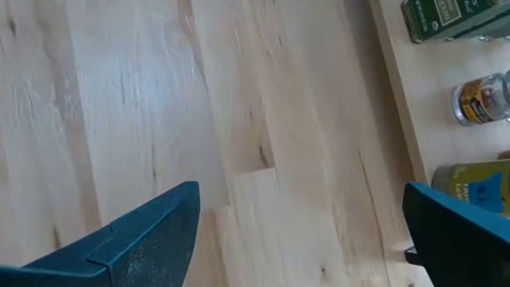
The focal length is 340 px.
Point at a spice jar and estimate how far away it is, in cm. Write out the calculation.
Position in the image: (501, 96)
Edges: (492, 74), (504, 119)
Span in the image = √((504 - 492)² + (119 - 74)²) = 47 px
Physical span ≈ 4.0 cm
Depth = focal length × physical span / span in the image = 340 × 4.0 / 47 = 28.9 cm
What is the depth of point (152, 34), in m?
0.251
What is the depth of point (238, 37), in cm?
28.2
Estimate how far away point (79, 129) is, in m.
0.220
